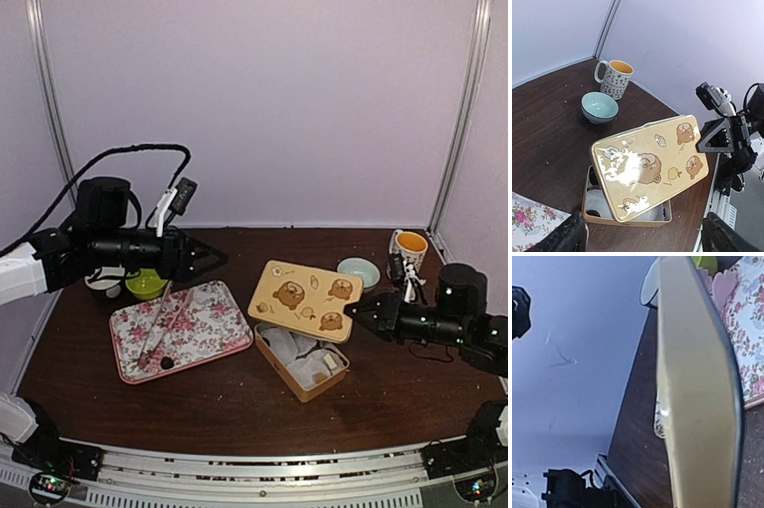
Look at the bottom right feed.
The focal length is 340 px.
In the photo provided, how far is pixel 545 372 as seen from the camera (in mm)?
804

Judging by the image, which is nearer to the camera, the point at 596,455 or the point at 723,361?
the point at 723,361

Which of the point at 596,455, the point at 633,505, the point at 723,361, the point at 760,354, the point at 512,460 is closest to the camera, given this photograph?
the point at 723,361

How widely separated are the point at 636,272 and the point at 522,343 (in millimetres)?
346

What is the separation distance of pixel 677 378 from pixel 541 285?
31.35 inches

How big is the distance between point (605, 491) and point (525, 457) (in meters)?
0.260

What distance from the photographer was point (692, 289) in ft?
0.244

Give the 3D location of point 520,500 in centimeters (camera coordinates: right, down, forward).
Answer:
(-22.3, 22.0, 58.3)

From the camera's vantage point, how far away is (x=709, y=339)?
0.062 metres

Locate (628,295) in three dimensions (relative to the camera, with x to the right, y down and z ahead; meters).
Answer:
(-0.028, -0.222, 0.856)

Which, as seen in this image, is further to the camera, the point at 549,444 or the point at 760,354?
the point at 549,444

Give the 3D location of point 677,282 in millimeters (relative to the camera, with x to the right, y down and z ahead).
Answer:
(9, -24, 78)

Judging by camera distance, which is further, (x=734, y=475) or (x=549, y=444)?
(x=549, y=444)

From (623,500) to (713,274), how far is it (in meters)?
0.445

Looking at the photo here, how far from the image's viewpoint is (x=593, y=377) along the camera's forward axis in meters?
0.843

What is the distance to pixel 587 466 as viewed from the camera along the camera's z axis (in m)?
0.853

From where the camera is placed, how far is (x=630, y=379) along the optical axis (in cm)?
79.3

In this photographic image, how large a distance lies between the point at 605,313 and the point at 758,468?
605 mm

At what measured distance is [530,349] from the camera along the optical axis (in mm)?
787

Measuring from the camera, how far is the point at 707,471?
6.2 centimetres

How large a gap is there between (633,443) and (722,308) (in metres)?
0.338

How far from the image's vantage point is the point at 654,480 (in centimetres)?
55.4

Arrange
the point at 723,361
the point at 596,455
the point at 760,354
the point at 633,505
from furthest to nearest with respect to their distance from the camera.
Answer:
the point at 596,455 > the point at 633,505 > the point at 760,354 > the point at 723,361
